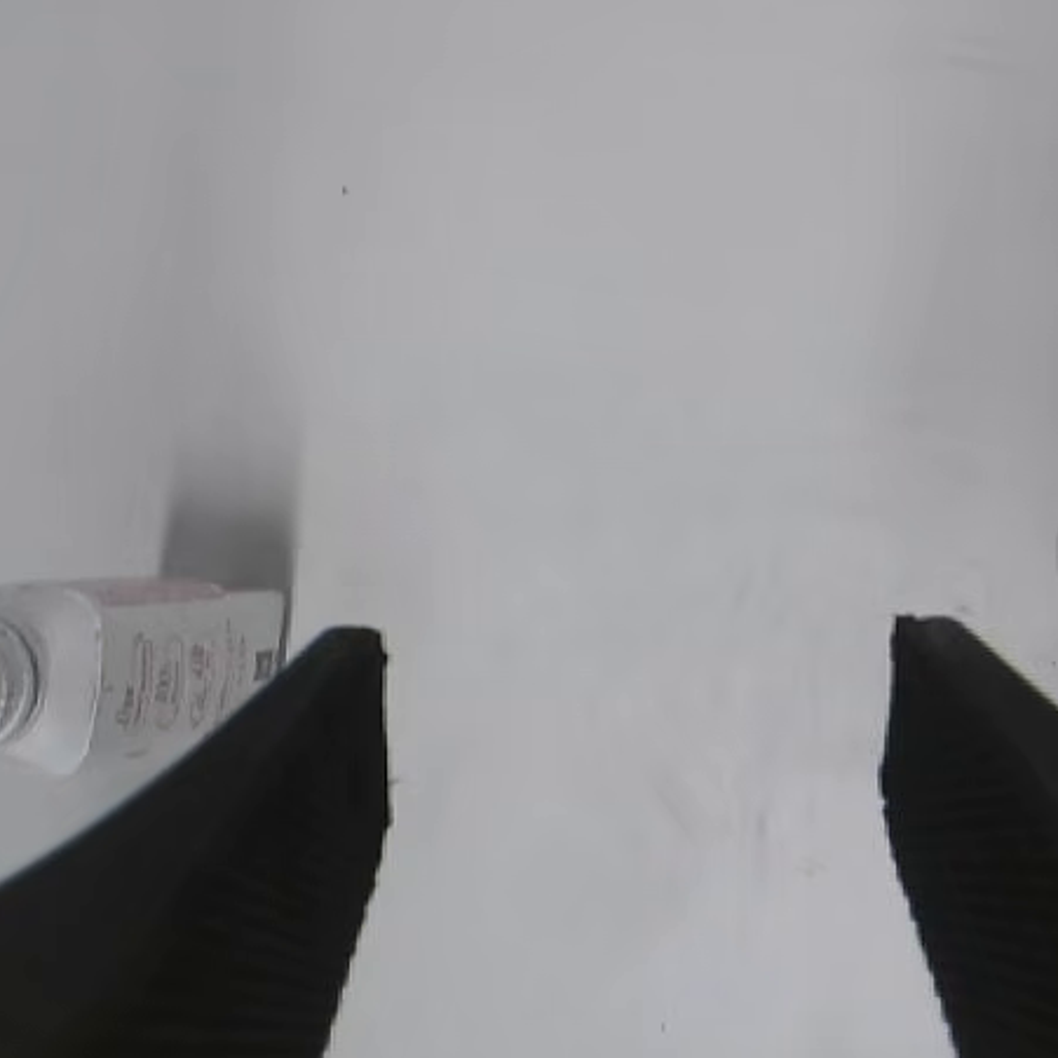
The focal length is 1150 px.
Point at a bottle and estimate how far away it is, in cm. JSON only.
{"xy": [62, 674], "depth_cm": 35.5}
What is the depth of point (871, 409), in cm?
37.3
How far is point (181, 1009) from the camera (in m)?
0.07
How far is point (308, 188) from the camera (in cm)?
45.3
